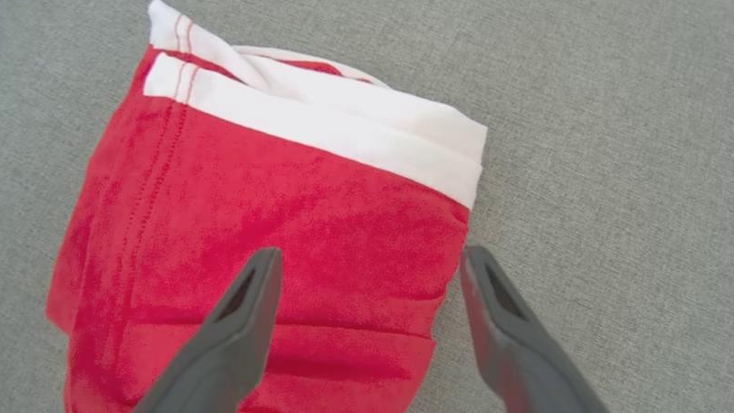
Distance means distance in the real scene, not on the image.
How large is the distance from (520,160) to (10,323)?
0.857 ft

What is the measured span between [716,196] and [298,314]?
0.683 feet

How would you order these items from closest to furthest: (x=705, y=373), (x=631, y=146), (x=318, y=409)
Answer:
(x=318, y=409), (x=705, y=373), (x=631, y=146)

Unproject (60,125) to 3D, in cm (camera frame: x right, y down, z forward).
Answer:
(-16.0, -4.2, 23.8)

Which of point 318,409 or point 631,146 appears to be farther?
point 631,146

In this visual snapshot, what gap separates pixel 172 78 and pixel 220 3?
99 millimetres

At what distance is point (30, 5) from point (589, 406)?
33.5 centimetres

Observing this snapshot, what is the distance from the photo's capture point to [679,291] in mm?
200

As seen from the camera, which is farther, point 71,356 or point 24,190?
point 24,190

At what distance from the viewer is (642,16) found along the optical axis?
0.818ft

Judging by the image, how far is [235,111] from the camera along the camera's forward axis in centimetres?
17.9

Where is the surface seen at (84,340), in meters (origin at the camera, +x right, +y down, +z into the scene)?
(-0.106, 0.050, 0.169)

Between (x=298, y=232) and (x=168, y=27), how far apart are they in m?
0.10

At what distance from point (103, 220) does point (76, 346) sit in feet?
0.16

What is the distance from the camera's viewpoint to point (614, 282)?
0.664 feet

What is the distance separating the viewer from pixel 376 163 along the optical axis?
17.8cm

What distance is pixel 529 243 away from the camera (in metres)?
0.21

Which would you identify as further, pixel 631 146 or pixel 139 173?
pixel 631 146

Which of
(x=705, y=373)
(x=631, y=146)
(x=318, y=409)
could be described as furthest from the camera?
(x=631, y=146)

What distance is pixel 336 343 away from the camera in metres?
0.17

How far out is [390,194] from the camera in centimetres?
17.7

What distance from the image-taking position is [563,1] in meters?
0.25

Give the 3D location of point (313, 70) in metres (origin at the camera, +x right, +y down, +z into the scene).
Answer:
(-0.023, -0.058, 0.193)
